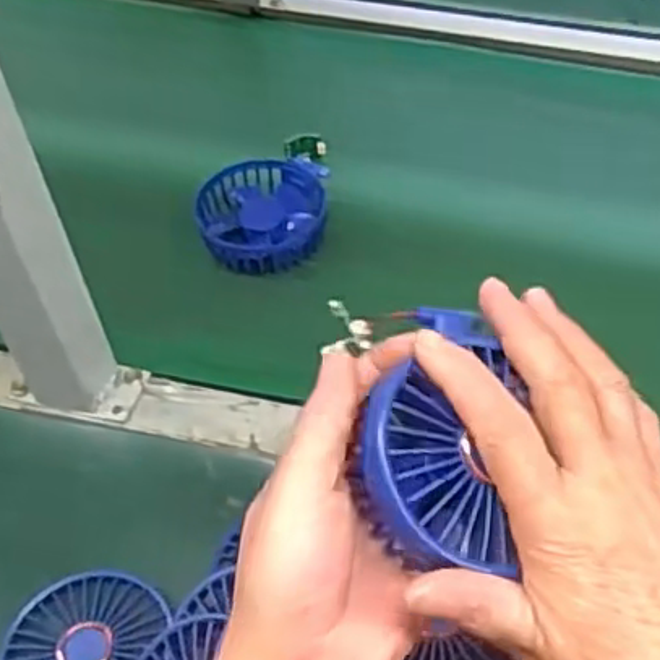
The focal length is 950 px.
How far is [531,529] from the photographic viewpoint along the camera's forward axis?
31.5cm

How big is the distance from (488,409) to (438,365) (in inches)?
0.92

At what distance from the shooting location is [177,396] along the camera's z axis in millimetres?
581

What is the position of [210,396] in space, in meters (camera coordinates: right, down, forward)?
(-0.072, 0.041, 0.580)

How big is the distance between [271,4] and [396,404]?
595 millimetres

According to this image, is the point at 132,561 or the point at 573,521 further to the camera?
the point at 132,561

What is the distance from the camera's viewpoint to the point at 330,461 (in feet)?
1.06

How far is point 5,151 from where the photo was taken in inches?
17.64

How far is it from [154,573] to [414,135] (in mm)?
394

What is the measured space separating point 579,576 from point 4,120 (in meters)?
0.32

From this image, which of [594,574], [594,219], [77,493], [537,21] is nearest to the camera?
[594,574]

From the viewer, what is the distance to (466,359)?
0.33 m

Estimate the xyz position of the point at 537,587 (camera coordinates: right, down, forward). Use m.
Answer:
(0.070, 0.087, 0.313)

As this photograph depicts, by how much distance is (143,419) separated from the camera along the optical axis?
1.874ft

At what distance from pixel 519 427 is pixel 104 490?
308mm

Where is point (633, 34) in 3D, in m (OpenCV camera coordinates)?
(0.258, -0.250, 0.799)

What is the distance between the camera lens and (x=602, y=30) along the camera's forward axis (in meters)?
0.81

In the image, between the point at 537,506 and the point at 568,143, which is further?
the point at 568,143

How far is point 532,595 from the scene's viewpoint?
0.32 m

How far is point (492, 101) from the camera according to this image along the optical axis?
0.78 m

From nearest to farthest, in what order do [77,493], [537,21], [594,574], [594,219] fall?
[594,574]
[77,493]
[594,219]
[537,21]

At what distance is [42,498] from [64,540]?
0.086ft

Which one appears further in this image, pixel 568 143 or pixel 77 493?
pixel 568 143
